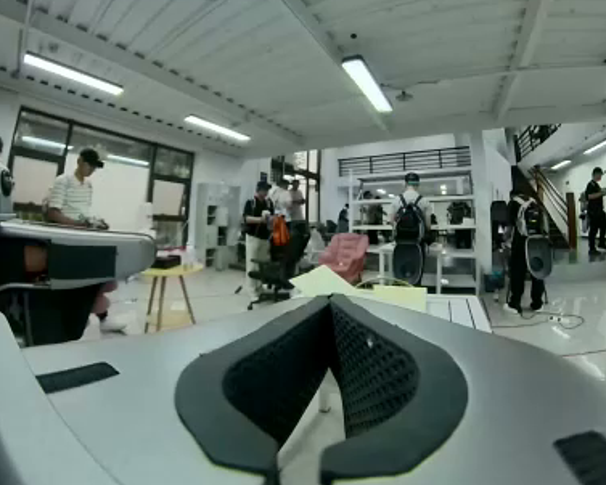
What is the depth value of the sheet at (335, 285)? 3.6 feet
Is pixel (159, 119) farther from the camera than pixel (211, 66), or is it the other way around? Pixel (159, 119)
Need to know the nearer one: pixel (135, 65) or pixel (499, 232). Pixel (135, 65)
I want the one farther from the camera, pixel (503, 220) or pixel (556, 204). Pixel (556, 204)
Is pixel (216, 124) more than 20 feet from where the picture was taken? Return a boolean. False
In three-dimensional space, how far apart are pixel (135, 65) and the sheet at (335, 285)? 9.6 feet
